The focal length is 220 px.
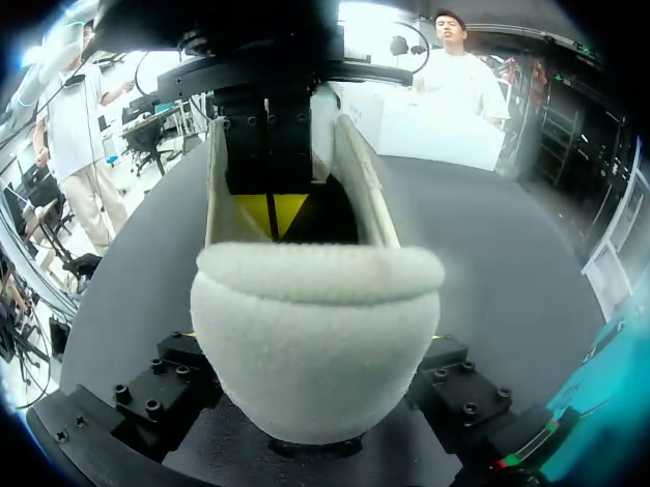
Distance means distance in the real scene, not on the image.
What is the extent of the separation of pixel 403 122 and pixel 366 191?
0.964 feet

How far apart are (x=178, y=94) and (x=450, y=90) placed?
1379mm

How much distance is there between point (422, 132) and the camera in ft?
1.026

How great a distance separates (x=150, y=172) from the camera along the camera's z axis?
7.035 ft

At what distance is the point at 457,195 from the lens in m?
0.268

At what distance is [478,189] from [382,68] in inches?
12.25

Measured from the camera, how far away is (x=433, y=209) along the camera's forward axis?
238 mm

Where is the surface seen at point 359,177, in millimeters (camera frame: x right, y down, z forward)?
(16, -31, 99)

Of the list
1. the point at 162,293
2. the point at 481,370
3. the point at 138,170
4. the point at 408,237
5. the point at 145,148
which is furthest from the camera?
the point at 138,170

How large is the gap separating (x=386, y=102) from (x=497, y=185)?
0.848 feet

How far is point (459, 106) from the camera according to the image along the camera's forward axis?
2.930 feet

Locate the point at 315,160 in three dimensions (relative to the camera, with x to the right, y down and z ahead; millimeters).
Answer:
(-5, -47, 117)

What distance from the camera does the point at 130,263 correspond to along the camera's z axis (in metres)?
0.167

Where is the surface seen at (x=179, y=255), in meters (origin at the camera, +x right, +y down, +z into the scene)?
(-0.140, 0.011, 0.179)

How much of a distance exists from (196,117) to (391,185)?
83.48 inches

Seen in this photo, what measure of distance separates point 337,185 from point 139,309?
0.627ft

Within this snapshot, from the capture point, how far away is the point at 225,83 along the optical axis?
2.80 inches

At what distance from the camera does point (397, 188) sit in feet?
0.878

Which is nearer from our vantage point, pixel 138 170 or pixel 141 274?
pixel 141 274

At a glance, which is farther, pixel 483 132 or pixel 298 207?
pixel 483 132

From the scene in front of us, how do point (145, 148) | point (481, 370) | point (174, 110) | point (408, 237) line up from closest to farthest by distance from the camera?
point (481, 370)
point (408, 237)
point (174, 110)
point (145, 148)

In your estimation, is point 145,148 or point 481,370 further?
point 145,148

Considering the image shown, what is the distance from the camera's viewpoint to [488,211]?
244 millimetres
